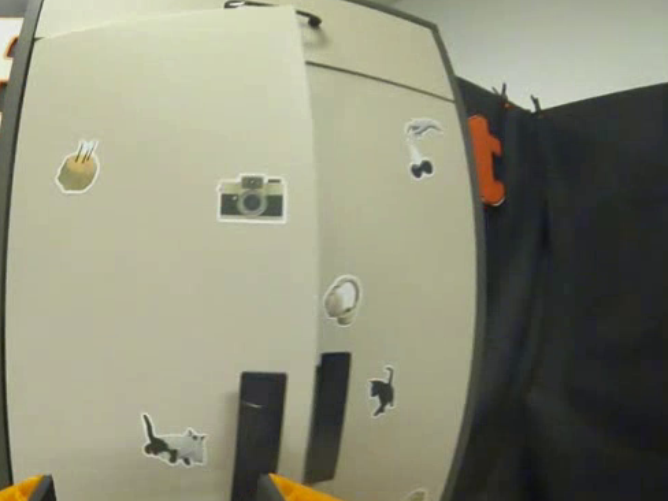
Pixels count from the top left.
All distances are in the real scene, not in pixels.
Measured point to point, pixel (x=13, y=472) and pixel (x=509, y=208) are 122 cm apart.
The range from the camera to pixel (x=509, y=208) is 114 cm.
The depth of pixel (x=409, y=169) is 48 cm.
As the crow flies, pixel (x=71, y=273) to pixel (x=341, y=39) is 43 cm.
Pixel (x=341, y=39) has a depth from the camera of 48 cm.
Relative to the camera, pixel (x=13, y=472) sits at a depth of 25 cm.
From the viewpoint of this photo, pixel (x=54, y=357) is 27 cm away.
